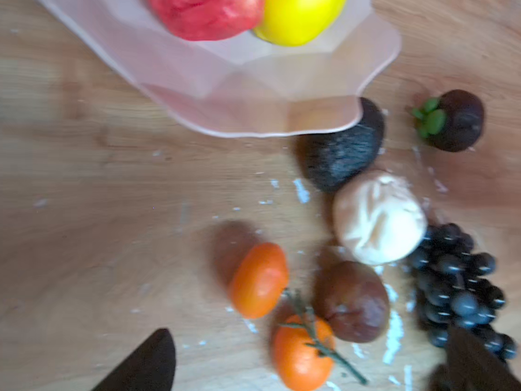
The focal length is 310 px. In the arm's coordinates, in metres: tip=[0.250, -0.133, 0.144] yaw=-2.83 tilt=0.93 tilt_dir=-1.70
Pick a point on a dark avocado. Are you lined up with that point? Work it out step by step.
Dark avocado: at (343, 152)
Where the gripper would land, going straight down: (204, 313)
Offset right in the image ≈ 0.081 m
Offset up in the image ≈ 0.103 m
Image right, in the arm's axes = (cos(yaw), sin(yaw)) = (cos(-2.83), sin(-2.83)) = (-0.952, -0.307)
Image up, in the arm's axes = (-sin(yaw), cos(yaw)) = (0.307, -0.952)
Move = offset right × image right + offset up × image up = 0.081 × (-0.952, -0.307) + 0.103 × (0.307, -0.952) = (-0.045, -0.123) m
Target = tip + move = (0.250, -0.133) + (-0.045, -0.123) = (0.205, -0.256) m
Distance to move = √((-0.045)² + (-0.123)²) = 0.131 m
Lined up (within 0.02 m)? 0.131 ≥ 0.02, so no
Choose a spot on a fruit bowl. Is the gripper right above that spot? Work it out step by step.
Fruit bowl: at (241, 86)
Where the gripper would land, going straight down: (204, 313)
Offset right in the image ≈ 0.007 m
Offset up in the image ≈ 0.150 m
Image right, in the arm's axes = (cos(yaw), sin(yaw)) = (cos(-2.83), sin(-2.83)) = (-0.952, -0.307)
Image up, in the arm's axes = (-sin(yaw), cos(yaw)) = (0.307, -0.952)
Move = offset right × image right + offset up × image up = 0.007 × (-0.952, -0.307) + 0.150 × (0.307, -0.952) = (0.039, -0.145) m
Target = tip + move = (0.250, -0.133) + (0.039, -0.145) = (0.289, -0.278) m
Distance to move = √(0.039² + (-0.145)²) = 0.150 m
Lined up (within 0.02 m)? 0.150 ≥ 0.02, so no
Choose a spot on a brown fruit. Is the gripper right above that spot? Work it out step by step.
Brown fruit: at (349, 290)
Where the gripper would land, going straight down: (204, 313)
Offset right in the image ≈ 0.083 m
Offset up in the image ≈ 0.013 m
Image right, in the arm's axes = (cos(yaw), sin(yaw)) = (cos(-2.83), sin(-2.83)) = (-0.952, -0.307)
Image up, in the arm's axes = (-sin(yaw), cos(yaw)) = (0.307, -0.952)
Move = offset right × image right + offset up × image up = 0.083 × (-0.952, -0.307) + 0.013 × (0.307, -0.952) = (-0.075, -0.038) m
Target = tip + move = (0.250, -0.133) + (-0.075, -0.038) = (0.175, -0.171) m
Distance to move = √((-0.075)² + (-0.038)²) = 0.084 m
Lined up (within 0.02 m)? 0.084 ≥ 0.02, so no
